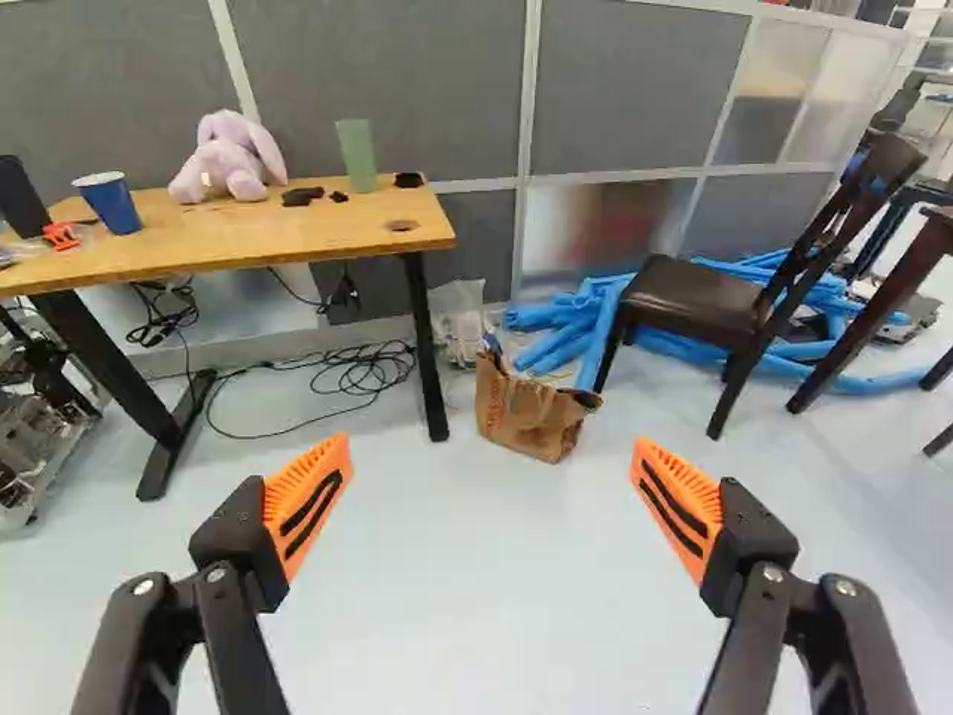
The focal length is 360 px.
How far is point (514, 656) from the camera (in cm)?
77.4
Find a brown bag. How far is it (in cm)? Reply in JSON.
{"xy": [529, 413], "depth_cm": 108.0}
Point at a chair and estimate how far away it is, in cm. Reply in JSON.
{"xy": [679, 294], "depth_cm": 112.6}
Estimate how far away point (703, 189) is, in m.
1.578
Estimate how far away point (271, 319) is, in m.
1.412
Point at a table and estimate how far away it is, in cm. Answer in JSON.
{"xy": [322, 236], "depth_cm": 76.3}
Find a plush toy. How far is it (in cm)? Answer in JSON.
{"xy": [227, 157], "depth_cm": 89.1}
